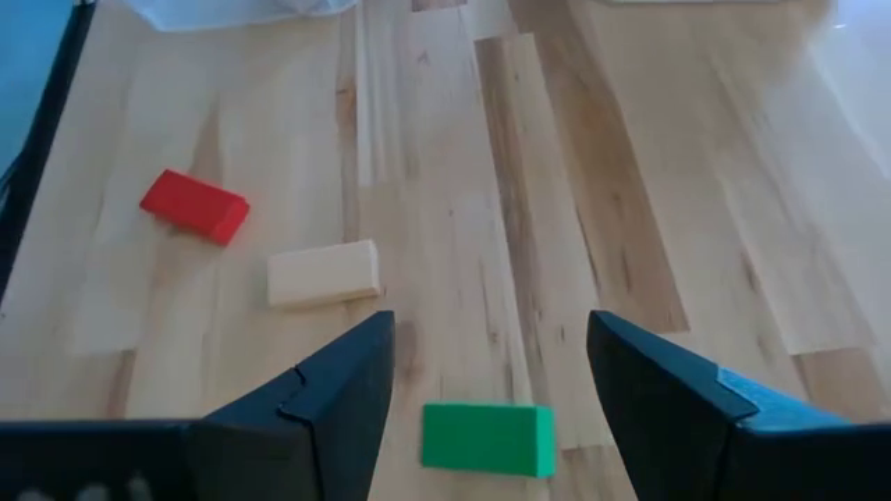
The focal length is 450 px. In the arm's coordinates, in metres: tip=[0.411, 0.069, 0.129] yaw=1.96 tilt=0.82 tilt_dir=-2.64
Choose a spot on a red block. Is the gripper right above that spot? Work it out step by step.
Red block: at (195, 206)
Spot straight below the gripper: (505, 399)
Offset right in the picture ~ -0.186 m
Offset up in the picture ~ 0.115 m
Picture right, in the arm's axes = (cos(yaw), sin(yaw)) = (cos(1.96), sin(1.96)) = (-0.379, 0.925)
Picture up, in the arm's axes = (-sin(yaw), cos(yaw)) = (-0.925, -0.379)
Move = offset right * picture right + offset up * picture up = -0.186 * (-0.379, 0.925) + 0.115 * (-0.925, -0.379) = (-0.036, -0.216) m
Goal = tip + move = (0.411, 0.069) + (-0.036, -0.216) = (0.375, -0.147) m
Distance to move = sqrt((-0.036)**2 + (-0.216)**2) = 0.219 m
Lined up (within 0.02 m)? 0.219 >= 0.02, so no
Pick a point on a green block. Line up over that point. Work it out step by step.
Green block: at (486, 439)
Spot straight below the gripper: (505, 399)
Offset right in the picture ~ -0.009 m
Offset up in the picture ~ -0.017 m
Picture right, in the arm's axes = (cos(yaw), sin(yaw)) = (cos(1.96), sin(1.96)) = (-0.379, 0.925)
Picture up, in the arm's axes = (-sin(yaw), cos(yaw)) = (-0.925, -0.379)
Move = offset right * picture right + offset up * picture up = -0.009 * (-0.379, 0.925) + (-0.017) * (-0.925, -0.379) = (0.019, -0.002) m
Goal = tip + move = (0.411, 0.069) + (0.019, -0.002) = (0.430, 0.067) m
Distance to move = sqrt(0.019**2 + (-0.002)**2) = 0.019 m
Lined up before moving (within 0.02 m)? 0.019 < 0.02, so yes
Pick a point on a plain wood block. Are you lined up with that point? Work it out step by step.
Plain wood block: at (323, 273)
Spot straight below the gripper: (505, 399)
Offset right in the picture ~ -0.099 m
Offset up in the picture ~ 0.070 m
Picture right, in the arm's axes = (cos(yaw), sin(yaw)) = (cos(1.96), sin(1.96)) = (-0.379, 0.925)
Picture up, in the arm's axes = (-sin(yaw), cos(yaw)) = (-0.925, -0.379)
Move = offset right * picture right + offset up * picture up = -0.099 * (-0.379, 0.925) + 0.070 * (-0.925, -0.379) = (-0.027, -0.118) m
Goal = tip + move = (0.411, 0.069) + (-0.027, -0.118) = (0.384, -0.049) m
Distance to move = sqrt((-0.027)**2 + (-0.118)**2) = 0.121 m
Lined up (within 0.02 m)? 0.121 >= 0.02, so no
